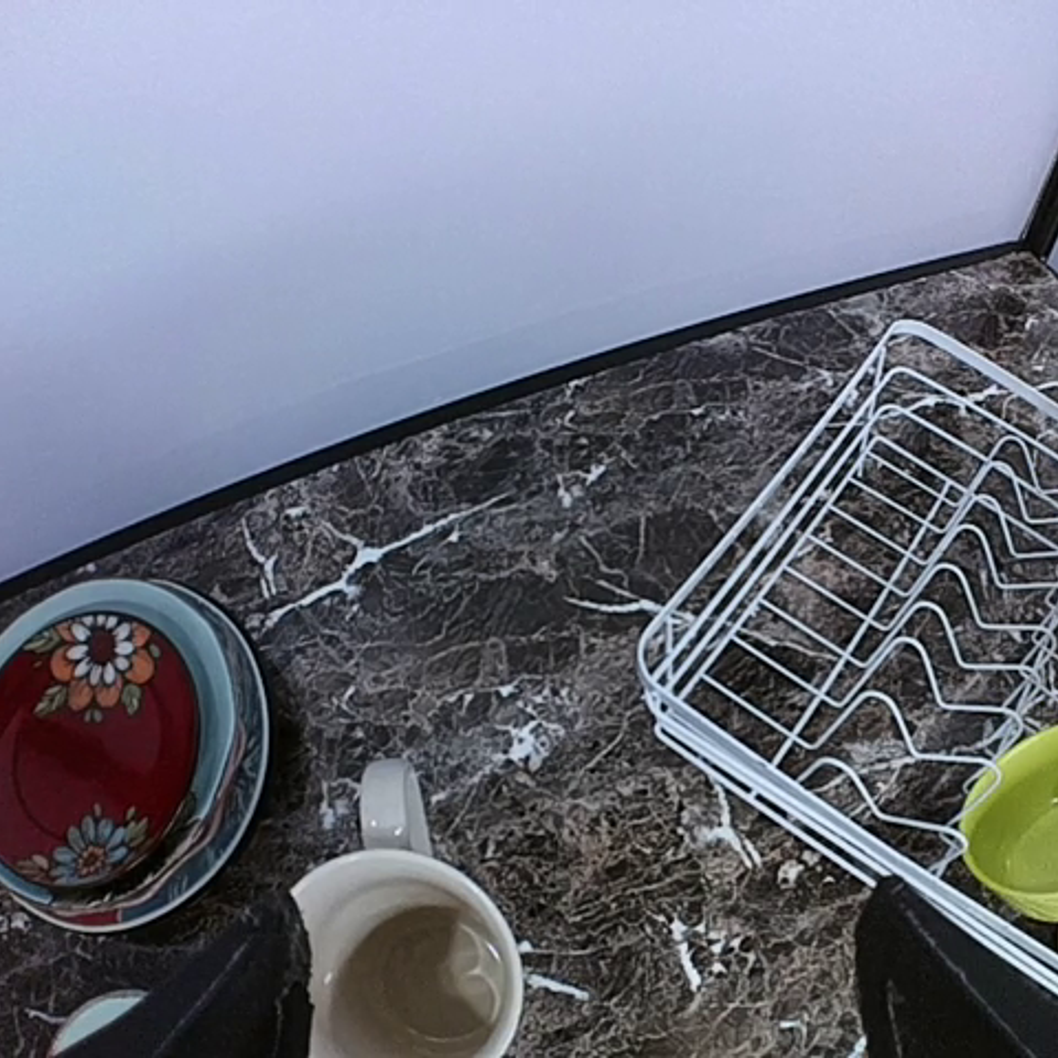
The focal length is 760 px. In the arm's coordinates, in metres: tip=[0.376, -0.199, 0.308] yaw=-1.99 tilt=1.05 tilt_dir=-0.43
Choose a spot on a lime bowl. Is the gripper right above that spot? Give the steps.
Lime bowl: at (1054, 849)
Going straight down, the gripper lands at: (576, 988)
Error right in the picture: about 0.243 m
Error up in the picture: about 0.037 m
Picture right, in the arm's axes = (cos(yaw), sin(yaw)) = (cos(-1.99), sin(-1.99)) = (-0.407, -0.913)
Picture up, in the arm's axes = (-sin(yaw), cos(yaw)) = (0.913, -0.407)
Move = error right * picture right + error up * picture up = 0.243 * (-0.407, -0.913) + 0.037 * (0.913, -0.407) = (-0.065, -0.237) m
Target = tip + move = (0.376, -0.199) + (-0.065, -0.237) = (0.311, -0.436) m
Length of the move = sqrt((-0.065)^2 + (-0.237)^2) = 0.246 m
Lined up (within 0.02 m)? 0.246 >= 0.02, so no
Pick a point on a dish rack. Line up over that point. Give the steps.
Dish rack: at (918, 600)
Going straight down, the gripper lands at: (576, 988)
Error right in the picture: about 0.225 m
Error up in the picture: about 0.218 m
Picture right, in the arm's axes = (cos(yaw), sin(yaw)) = (cos(-1.99), sin(-1.99)) = (-0.407, -0.913)
Picture up, in the arm's axes = (-sin(yaw), cos(yaw)) = (0.913, -0.407)
Move = error right * picture right + error up * picture up = 0.225 * (-0.407, -0.913) + 0.218 * (0.913, -0.407) = (0.107, -0.294) m
Target = tip + move = (0.376, -0.199) + (0.107, -0.294) = (0.483, -0.493) m
Length of the move = sqrt(0.107^2 + (-0.294)^2) = 0.313 m
Lined up before the move (within 0.02 m)? 0.313 >= 0.02, so no
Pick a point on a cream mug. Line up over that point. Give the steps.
Cream mug: at (417, 968)
Going straight down, the gripper lands at: (576, 988)
Error right in the picture: about -0.079 m
Error up in the picture: about 0.008 m
Picture right, in the arm's axes = (cos(yaw), sin(yaw)) = (cos(-1.99), sin(-1.99)) = (-0.407, -0.913)
Picture up, in the arm's axes = (-sin(yaw), cos(yaw)) = (0.913, -0.407)
Move = error right * picture right + error up * picture up = -0.079 * (-0.407, -0.913) + 0.008 * (0.913, -0.407) = (0.039, 0.069) m
Target = tip + move = (0.376, -0.199) + (0.039, 0.069) = (0.415, -0.130) m
Length of the move = sqrt(0.039^2 + 0.069^2) = 0.079 m
Lined up before the move (within 0.02 m)? 0.079 >= 0.02, so no
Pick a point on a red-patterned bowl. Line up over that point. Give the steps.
Red-patterned bowl: at (84, 739)
Going straight down, the gripper lands at: (576, 988)
Error right in the picture: about -0.265 m
Error up in the picture: about 0.102 m
Picture right, in the arm's axes = (cos(yaw), sin(yaw)) = (cos(-1.99), sin(-1.99)) = (-0.407, -0.913)
Picture up, in the arm's axes = (-sin(yaw), cos(yaw)) = (0.913, -0.407)
Move = error right * picture right + error up * picture up = -0.265 * (-0.407, -0.913) + 0.102 * (0.913, -0.407) = (0.201, 0.200) m
Target = tip + move = (0.376, -0.199) + (0.201, 0.200) = (0.577, 0.001) m
Length of the move = sqrt(0.201^2 + 0.200^2) = 0.284 m
Lined up before the move (within 0.02 m)? 0.284 >= 0.02, so no
